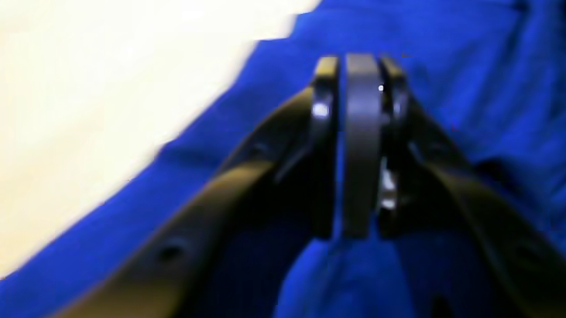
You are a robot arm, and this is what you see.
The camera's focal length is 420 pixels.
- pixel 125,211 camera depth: 185 mm
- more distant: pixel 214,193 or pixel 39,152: pixel 39,152
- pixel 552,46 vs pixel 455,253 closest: pixel 455,253
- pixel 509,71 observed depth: 214 mm
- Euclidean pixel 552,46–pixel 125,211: 235 mm
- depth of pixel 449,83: 213 mm
